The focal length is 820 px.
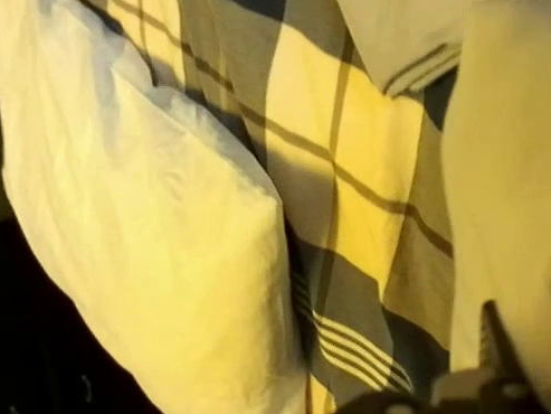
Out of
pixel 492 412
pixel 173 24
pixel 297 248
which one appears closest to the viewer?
pixel 492 412

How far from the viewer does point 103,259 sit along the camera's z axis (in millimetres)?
865

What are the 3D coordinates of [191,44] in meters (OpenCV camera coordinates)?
(-0.072, -0.143, 0.756)

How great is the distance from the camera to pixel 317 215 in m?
0.665

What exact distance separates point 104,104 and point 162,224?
172 mm

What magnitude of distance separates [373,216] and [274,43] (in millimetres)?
156

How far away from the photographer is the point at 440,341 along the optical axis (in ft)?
1.918

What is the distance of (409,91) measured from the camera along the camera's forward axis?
0.537m

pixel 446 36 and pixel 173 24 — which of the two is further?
pixel 173 24

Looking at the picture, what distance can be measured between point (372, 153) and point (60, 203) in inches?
19.30

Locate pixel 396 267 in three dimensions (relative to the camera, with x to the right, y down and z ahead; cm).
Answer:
(9.0, 4.5, 60.5)

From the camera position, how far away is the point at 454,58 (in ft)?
1.595

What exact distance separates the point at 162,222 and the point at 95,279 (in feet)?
0.727

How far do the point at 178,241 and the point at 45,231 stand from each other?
0.404m

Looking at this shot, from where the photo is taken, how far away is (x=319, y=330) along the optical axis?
2.353ft

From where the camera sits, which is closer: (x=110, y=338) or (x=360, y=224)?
(x=360, y=224)

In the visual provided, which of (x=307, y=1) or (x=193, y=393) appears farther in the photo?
(x=193, y=393)

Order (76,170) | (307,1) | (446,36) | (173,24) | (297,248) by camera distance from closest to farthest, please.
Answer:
1. (446,36)
2. (307,1)
3. (297,248)
4. (173,24)
5. (76,170)

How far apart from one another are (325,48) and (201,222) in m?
0.178

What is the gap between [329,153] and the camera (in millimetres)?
632

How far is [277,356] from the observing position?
740 mm

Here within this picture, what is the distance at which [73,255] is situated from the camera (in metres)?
0.968

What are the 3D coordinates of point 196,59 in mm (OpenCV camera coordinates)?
(-68, -129, 756)
